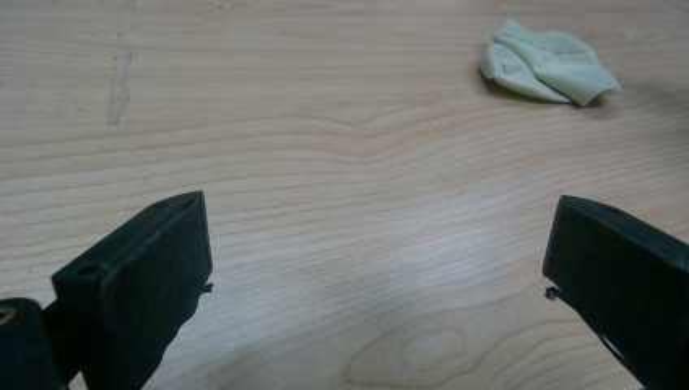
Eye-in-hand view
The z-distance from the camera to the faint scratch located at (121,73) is 8 inches.
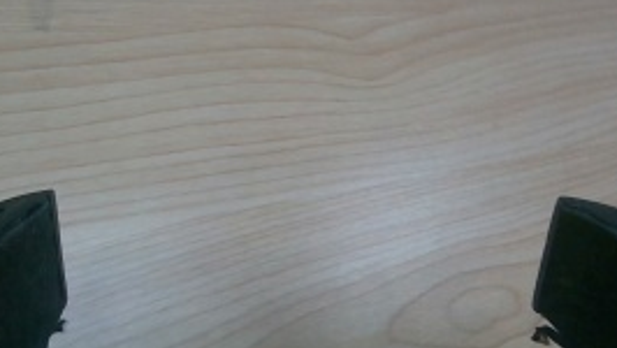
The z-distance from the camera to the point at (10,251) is 3 inches.
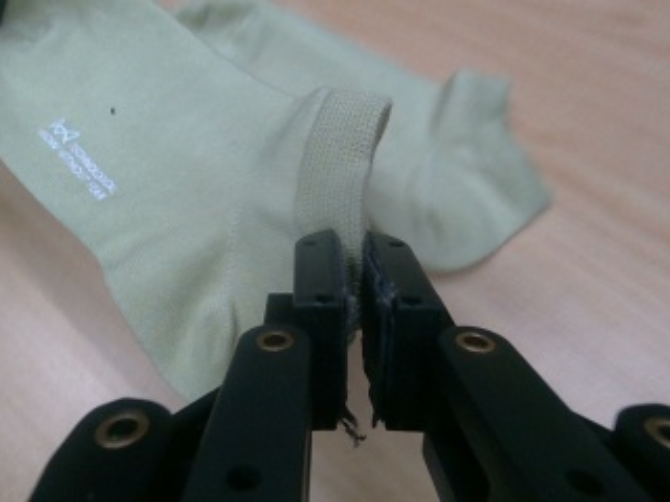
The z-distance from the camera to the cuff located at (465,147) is 9 inches.
